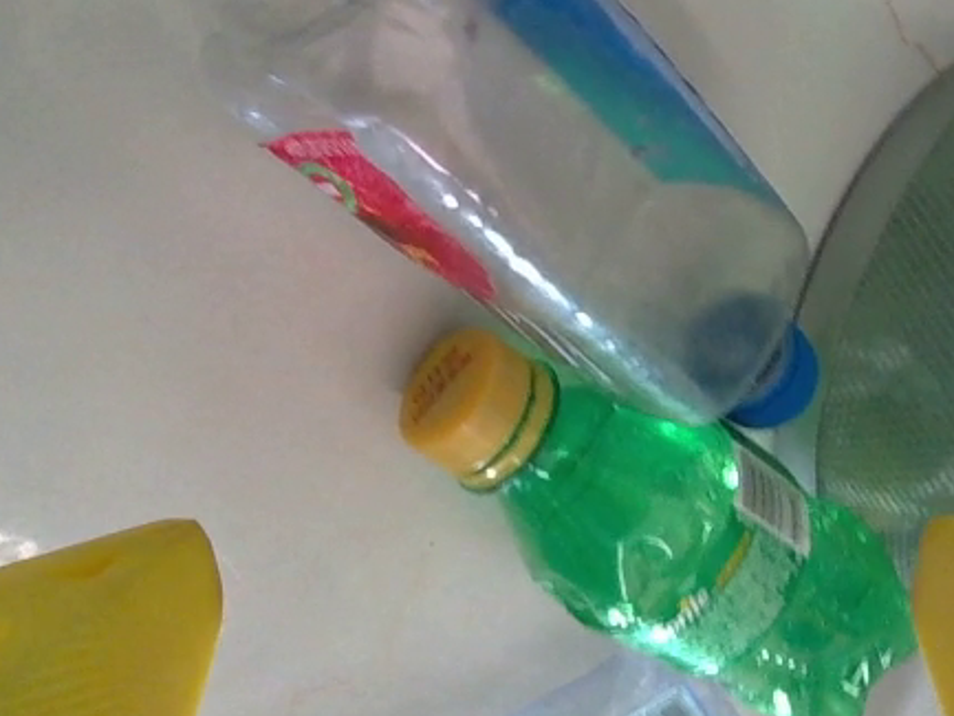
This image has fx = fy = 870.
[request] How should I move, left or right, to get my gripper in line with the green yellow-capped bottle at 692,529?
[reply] right
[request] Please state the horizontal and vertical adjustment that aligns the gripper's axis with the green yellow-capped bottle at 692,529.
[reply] right: 29 mm and down: 68 mm
